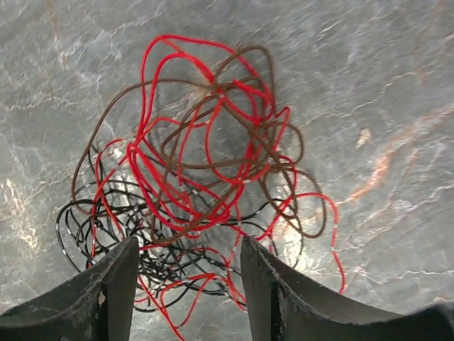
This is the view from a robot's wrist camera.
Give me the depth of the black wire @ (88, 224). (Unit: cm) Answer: approximately 22.9 centimeters
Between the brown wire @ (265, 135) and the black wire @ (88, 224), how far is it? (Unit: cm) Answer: approximately 12.9 centimeters
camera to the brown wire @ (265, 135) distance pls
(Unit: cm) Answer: approximately 19.5 centimeters
